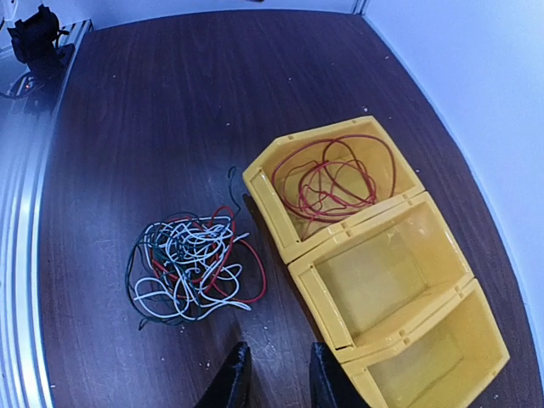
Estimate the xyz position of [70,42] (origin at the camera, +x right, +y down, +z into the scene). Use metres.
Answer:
(-0.464, -0.361, 0.467)

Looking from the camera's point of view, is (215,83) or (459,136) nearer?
(215,83)

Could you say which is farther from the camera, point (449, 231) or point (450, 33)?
point (450, 33)

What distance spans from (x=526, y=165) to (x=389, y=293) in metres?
0.329

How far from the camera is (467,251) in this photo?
37.5 centimetres

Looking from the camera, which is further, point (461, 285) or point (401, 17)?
point (401, 17)

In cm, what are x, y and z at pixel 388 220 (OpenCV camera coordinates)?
(11.6, 1.9, 28.5)

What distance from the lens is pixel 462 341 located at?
0.961 ft

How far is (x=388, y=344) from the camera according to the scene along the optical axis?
9.06 inches

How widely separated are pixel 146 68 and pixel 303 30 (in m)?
0.344

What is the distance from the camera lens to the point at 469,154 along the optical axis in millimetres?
470

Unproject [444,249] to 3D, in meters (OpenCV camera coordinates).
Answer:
(0.198, 0.056, 0.297)

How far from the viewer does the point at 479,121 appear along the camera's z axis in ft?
1.422

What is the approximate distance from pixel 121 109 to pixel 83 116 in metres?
0.069

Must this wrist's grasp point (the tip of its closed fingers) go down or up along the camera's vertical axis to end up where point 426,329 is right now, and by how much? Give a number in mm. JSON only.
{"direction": "down", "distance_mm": 70}

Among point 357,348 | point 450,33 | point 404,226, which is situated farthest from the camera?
point 450,33

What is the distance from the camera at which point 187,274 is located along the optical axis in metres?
0.274

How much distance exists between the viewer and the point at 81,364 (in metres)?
0.239

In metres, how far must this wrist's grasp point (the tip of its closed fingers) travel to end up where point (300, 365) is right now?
0.229

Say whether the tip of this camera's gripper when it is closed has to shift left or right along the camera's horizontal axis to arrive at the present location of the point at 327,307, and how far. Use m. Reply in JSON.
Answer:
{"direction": "right", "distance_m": 0.050}

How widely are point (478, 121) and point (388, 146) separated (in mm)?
274

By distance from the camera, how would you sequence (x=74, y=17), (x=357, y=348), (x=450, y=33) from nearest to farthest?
1. (x=357, y=348)
2. (x=450, y=33)
3. (x=74, y=17)

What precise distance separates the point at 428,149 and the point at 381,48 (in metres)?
0.299

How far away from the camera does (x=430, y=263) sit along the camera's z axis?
0.326 metres

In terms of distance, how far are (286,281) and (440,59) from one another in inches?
21.02

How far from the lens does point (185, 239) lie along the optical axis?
286 mm

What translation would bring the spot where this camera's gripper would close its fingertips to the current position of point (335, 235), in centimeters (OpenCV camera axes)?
(5.4, -2.3, 17.8)
